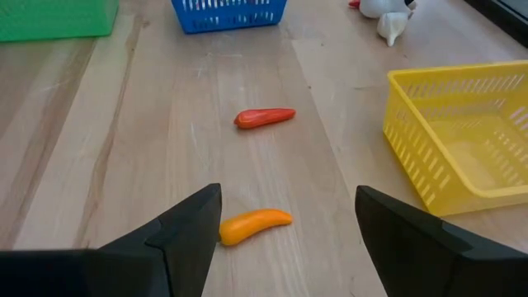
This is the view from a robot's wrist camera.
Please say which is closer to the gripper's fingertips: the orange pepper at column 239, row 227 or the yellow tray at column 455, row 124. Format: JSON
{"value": "orange pepper"}

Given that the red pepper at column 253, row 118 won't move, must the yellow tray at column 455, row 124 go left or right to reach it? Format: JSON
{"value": "left"}

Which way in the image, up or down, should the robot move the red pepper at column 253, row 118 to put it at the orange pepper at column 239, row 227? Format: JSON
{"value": "down"}

